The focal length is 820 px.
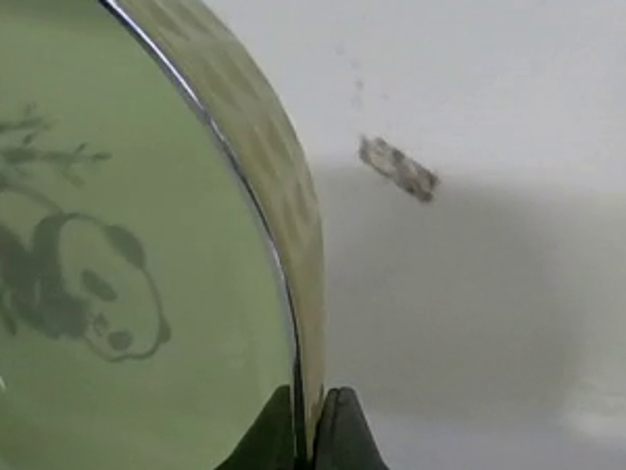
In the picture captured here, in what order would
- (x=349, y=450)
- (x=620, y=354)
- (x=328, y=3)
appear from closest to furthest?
(x=349, y=450) < (x=620, y=354) < (x=328, y=3)

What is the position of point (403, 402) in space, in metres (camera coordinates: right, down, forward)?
(0.028, 0.051, 0.247)

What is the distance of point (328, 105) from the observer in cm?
27.9

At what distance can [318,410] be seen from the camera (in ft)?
0.418

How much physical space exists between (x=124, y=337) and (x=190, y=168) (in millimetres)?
43

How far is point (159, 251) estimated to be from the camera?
15.5 centimetres

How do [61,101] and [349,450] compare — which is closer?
[349,450]

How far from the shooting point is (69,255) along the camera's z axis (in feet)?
0.539

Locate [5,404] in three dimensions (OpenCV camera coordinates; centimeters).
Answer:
(-6.9, 3.8, 18.5)

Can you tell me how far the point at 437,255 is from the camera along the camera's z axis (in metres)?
0.253

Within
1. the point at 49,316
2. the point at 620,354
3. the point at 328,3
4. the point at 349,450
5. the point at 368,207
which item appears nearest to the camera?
the point at 349,450

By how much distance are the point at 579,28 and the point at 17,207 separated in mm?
173

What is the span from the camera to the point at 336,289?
26.4 cm

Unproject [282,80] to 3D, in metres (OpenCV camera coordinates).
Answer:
(-0.010, -0.053, 0.288)

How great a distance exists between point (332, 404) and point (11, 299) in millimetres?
83

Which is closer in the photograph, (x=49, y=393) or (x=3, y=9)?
(x=3, y=9)

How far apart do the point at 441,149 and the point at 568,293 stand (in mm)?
61

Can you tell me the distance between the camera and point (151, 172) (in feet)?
0.487

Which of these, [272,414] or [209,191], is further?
[209,191]

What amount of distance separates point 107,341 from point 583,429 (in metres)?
0.135

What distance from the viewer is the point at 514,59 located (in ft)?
0.842

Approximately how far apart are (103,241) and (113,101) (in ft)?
0.093

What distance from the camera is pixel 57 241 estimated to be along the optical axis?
164 millimetres
